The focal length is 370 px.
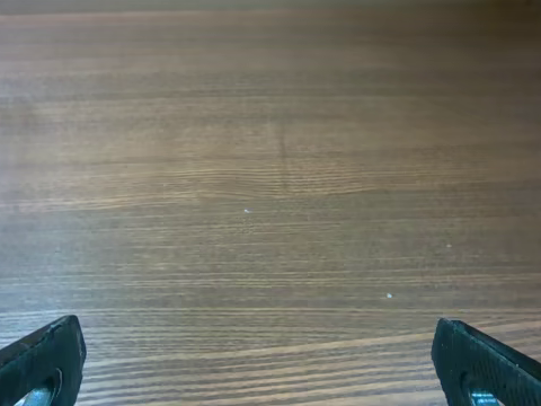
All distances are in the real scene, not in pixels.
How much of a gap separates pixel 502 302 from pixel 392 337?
8.2 centimetres

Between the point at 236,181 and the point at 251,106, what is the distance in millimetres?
109

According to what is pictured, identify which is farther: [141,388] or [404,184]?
[404,184]

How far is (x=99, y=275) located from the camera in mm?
246

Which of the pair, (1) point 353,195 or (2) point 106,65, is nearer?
(1) point 353,195

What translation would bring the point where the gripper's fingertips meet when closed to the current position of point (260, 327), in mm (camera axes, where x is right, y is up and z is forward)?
(-5, -42, 131)

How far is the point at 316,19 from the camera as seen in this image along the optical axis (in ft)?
1.722

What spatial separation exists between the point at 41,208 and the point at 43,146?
0.258 ft

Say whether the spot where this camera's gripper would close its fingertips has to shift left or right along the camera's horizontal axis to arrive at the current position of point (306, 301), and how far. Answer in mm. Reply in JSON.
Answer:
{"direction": "right", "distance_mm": 24}

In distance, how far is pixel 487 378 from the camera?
7.5cm

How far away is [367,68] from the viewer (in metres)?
0.438

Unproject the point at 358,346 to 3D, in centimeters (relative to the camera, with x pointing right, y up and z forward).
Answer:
(5.3, -8.6, 21.9)

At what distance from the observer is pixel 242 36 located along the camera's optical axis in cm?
48.3

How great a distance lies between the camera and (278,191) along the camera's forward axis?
301mm

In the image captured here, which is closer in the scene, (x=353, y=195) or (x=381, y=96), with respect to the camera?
(x=353, y=195)

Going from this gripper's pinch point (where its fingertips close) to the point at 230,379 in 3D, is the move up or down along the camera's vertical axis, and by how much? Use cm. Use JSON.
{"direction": "down", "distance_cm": 6.5}

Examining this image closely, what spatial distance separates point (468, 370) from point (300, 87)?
0.364 meters

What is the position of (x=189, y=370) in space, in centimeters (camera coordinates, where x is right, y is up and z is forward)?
(-4.6, -9.6, 20.8)

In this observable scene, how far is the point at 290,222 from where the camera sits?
280 millimetres

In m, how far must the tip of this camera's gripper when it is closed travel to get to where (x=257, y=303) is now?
0.144

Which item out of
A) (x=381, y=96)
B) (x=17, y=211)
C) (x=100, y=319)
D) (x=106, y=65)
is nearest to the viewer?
(x=100, y=319)

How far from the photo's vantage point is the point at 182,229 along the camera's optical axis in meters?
0.273

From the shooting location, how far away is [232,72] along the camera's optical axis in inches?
16.60

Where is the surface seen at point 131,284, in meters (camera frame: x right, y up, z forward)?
(-0.092, -0.054, 0.242)

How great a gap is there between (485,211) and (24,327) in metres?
0.338

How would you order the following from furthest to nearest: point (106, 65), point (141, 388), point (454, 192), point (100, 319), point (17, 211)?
point (106, 65), point (454, 192), point (17, 211), point (100, 319), point (141, 388)

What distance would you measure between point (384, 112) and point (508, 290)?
20.7cm
